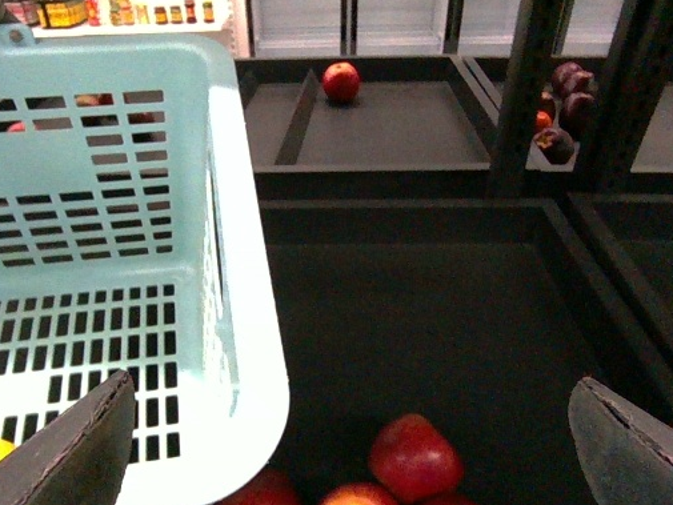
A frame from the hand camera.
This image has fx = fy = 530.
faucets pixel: Not in this picture.
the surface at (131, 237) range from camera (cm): 40.9
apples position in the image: (415, 456)
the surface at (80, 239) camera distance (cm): 40.0
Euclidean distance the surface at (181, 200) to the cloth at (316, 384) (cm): Not found.
